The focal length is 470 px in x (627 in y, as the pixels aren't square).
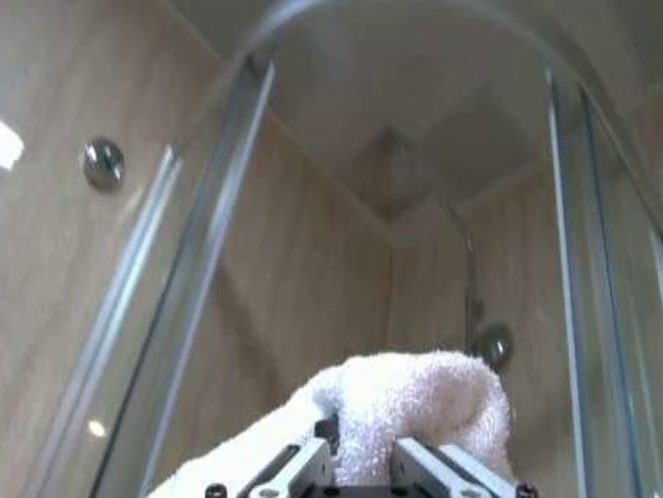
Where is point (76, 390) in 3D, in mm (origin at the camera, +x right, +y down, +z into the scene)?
(-514, 213, 917)

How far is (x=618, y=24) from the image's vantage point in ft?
3.661

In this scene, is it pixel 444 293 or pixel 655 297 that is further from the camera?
pixel 444 293

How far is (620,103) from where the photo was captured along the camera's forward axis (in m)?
1.220

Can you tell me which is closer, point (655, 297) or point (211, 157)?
point (211, 157)

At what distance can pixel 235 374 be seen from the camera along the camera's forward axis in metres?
1.187

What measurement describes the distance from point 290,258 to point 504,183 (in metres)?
0.678

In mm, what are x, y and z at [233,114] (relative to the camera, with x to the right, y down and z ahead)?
(-187, -192, 890)

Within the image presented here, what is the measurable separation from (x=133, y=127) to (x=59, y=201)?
251 mm

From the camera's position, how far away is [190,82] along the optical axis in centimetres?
136.3

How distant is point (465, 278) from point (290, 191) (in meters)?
0.592

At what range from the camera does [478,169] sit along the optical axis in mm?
1375

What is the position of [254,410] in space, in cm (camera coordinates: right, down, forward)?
(-19.8, 31.0, 117.7)

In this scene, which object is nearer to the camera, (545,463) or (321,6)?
(321,6)

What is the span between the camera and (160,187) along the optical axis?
3.813 ft

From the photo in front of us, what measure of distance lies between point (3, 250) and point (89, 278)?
16.3 centimetres

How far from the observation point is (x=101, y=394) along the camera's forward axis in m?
0.929

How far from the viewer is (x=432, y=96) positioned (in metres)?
1.180

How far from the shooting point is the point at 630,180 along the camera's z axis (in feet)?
3.039

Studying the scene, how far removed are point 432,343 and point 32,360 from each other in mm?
1036

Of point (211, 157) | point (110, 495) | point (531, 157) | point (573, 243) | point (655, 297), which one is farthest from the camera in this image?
point (531, 157)

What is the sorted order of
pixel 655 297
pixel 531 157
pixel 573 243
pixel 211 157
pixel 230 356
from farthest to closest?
pixel 531 157 → pixel 230 356 → pixel 655 297 → pixel 211 157 → pixel 573 243

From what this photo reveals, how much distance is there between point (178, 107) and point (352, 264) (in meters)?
0.675
